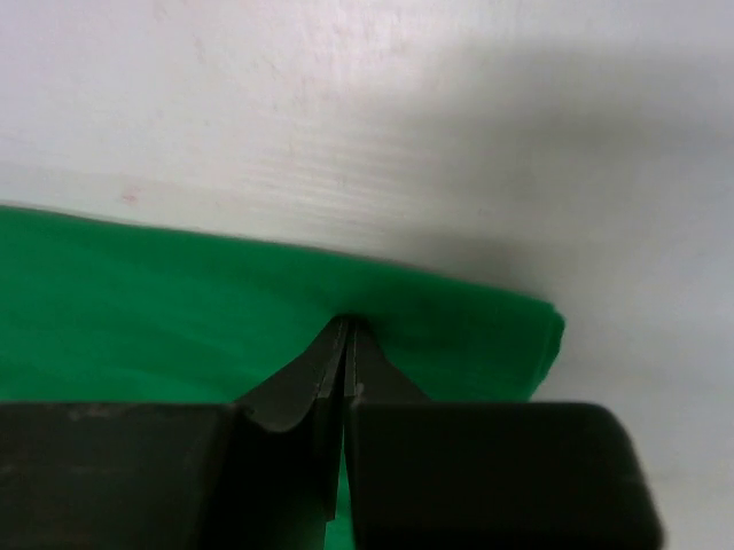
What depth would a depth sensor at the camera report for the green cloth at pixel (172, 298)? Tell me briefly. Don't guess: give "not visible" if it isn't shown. Somewhere near 0.156 m.
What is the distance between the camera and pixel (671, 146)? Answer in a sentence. I'd estimate 0.106 m.
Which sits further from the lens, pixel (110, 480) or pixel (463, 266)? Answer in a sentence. That's pixel (463, 266).
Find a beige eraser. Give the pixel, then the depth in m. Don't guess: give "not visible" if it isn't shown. not visible
